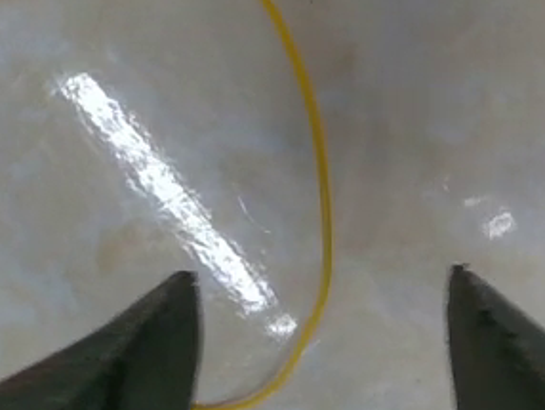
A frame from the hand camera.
Determine whether point <157, 121> is positioned at a distance of less than 9.3 cm from the camera. Answer yes or no.
Answer:
No.
Report the depth value at point <528, 239>. Report lengths in cm.
Answer:
Around 16.6 cm.
Along the viewing direction, how far away is point <117, 4>? Report lengths in cm.
Answer:
Around 16.2 cm.
What's the camera depth reading for point <483, 214>? Report lengths in cm.
Answer:
Around 16.6 cm.
camera to point <498, 330> distance pls
Report lengths in cm.
Answer:
Around 10.8 cm.
